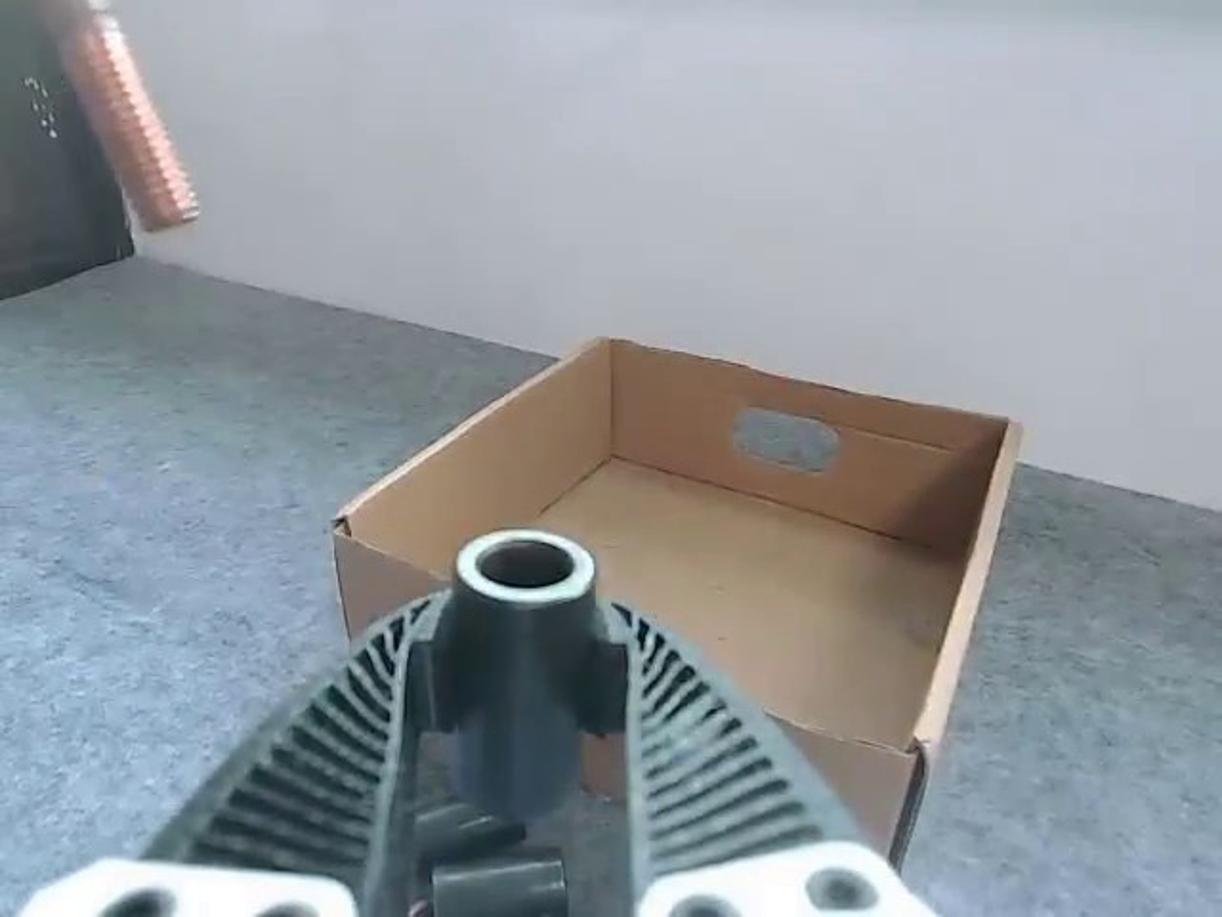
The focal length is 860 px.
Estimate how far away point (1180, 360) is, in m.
0.417
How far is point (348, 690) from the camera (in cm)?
10.4
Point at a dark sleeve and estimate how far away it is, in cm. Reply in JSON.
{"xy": [522, 660], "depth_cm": 11.3}
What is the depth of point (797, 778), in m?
0.091
